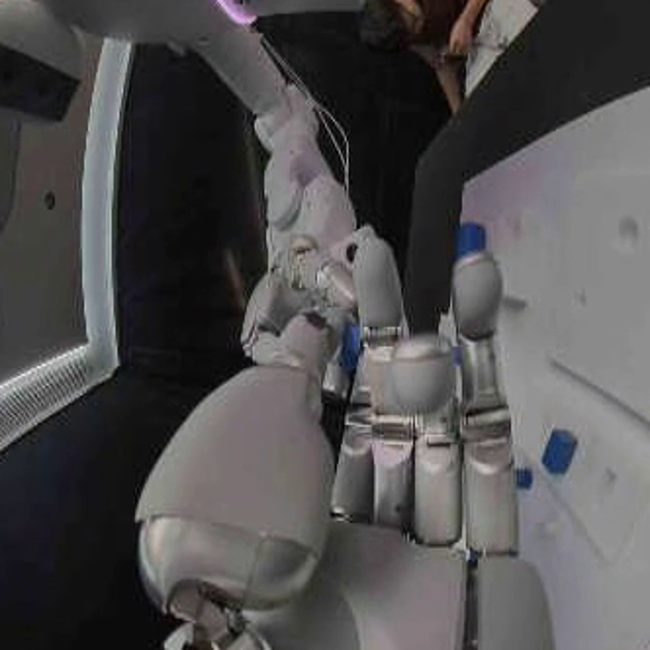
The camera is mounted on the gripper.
<question>The surface at (192, 361) from the surface at (192, 230), distance in inches?</question>
<answer>23 inches.</answer>
<question>Of the two, the surface at (120, 417) and the surface at (104, 327), which is closest to the camera?</question>
<answer>The surface at (120, 417).</answer>
<question>Can you see whether the surface at (539, 382) or the surface at (192, 361) is farther from the camera?</question>
<answer>The surface at (192, 361).</answer>
<question>the depth at the surface at (134, 464) in inches?</question>
<answer>34 inches.</answer>
<question>Checking: how far is the surface at (134, 464) from the surface at (539, 382) in inches?</question>
<answer>50 inches.</answer>
<question>Report the depth value at the surface at (541, 188). [inches]</question>
<answer>8 inches.</answer>
<question>camera to the surface at (192, 230) distance pls
[inches]</question>
<answer>52 inches.</answer>
